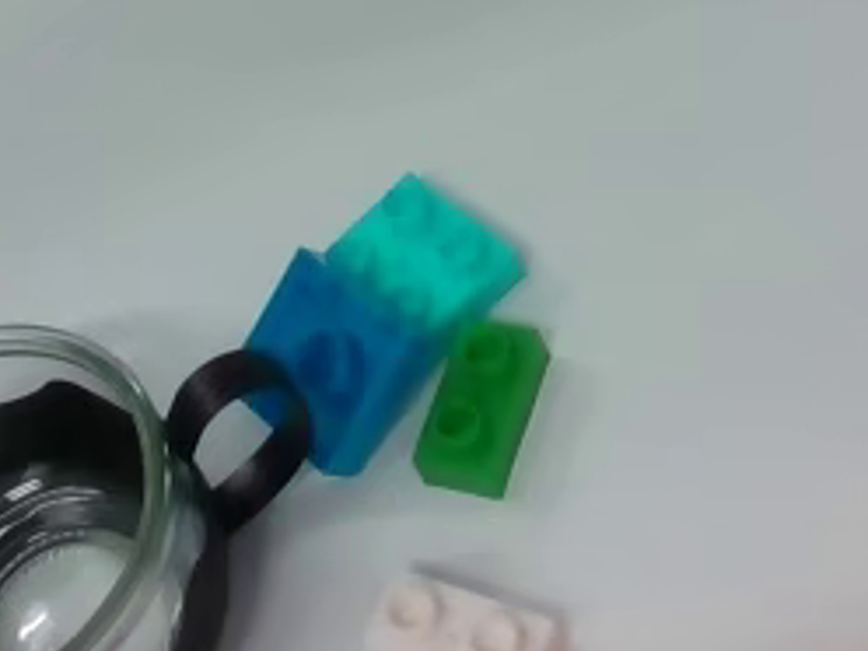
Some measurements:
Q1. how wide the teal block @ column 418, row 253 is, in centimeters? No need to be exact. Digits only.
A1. 3

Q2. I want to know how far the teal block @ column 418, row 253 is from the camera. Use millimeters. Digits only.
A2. 412

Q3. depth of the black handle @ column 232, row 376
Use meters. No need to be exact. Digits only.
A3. 0.38

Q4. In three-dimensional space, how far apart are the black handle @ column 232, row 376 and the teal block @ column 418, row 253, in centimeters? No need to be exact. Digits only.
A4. 5

